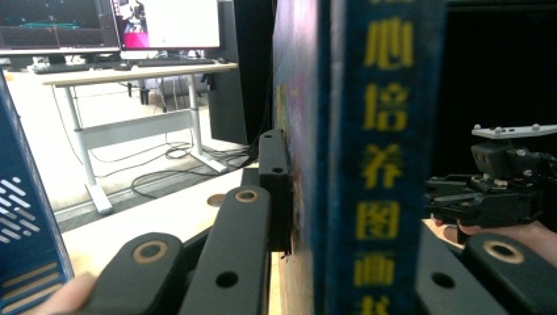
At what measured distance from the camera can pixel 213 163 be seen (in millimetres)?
2102

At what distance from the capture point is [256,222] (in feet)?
0.223

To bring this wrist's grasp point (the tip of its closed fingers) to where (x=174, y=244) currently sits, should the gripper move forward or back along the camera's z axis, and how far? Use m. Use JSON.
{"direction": "back", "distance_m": 0.050}

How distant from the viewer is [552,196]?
10.08 inches

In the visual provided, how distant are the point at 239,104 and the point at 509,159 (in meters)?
1.701

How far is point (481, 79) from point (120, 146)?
2506 mm

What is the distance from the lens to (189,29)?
1817mm

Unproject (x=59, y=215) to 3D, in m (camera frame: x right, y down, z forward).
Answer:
(-1.189, 0.317, 1.537)

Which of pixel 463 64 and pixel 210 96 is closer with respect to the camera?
pixel 463 64

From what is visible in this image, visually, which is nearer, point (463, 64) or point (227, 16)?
point (463, 64)

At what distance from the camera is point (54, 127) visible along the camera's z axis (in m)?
2.605

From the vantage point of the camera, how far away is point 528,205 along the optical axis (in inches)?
10.06

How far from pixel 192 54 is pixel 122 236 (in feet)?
5.527

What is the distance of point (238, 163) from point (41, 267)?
175.4 cm

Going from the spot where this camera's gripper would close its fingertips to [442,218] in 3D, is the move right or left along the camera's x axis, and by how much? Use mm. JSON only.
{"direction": "right", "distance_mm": 158}

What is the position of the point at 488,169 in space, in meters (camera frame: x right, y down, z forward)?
(0.211, 0.012, 0.285)

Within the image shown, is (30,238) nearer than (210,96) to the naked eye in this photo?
Yes

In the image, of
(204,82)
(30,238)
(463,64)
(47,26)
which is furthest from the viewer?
(204,82)

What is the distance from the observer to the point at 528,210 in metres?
0.256

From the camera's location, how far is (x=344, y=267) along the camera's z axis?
0.047 m

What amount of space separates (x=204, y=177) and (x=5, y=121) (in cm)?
163.9

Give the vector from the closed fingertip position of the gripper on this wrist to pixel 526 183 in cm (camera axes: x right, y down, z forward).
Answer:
(22.0, 2.2, 15.1)

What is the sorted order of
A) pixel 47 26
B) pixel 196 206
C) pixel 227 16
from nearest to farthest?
pixel 196 206 → pixel 47 26 → pixel 227 16

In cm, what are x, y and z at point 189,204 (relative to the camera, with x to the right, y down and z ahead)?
(-17.2, 9.0, 55.3)

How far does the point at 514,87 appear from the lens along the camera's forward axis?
3.128 ft

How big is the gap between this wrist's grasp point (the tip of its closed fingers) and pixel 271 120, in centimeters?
174.6

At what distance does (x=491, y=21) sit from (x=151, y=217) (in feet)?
3.884
